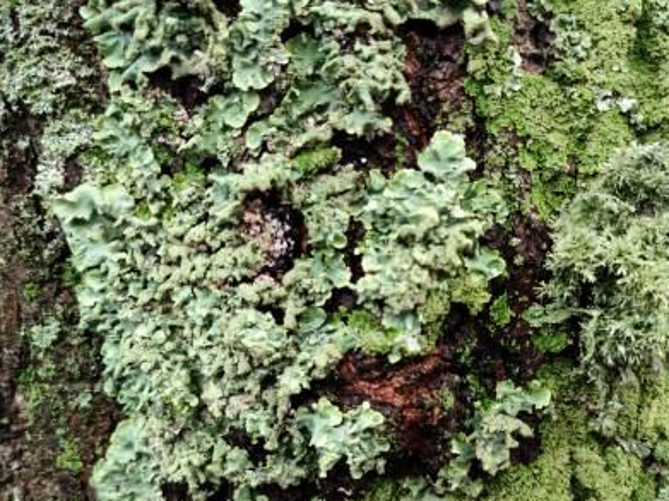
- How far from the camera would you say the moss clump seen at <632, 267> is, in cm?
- About 21.2 cm
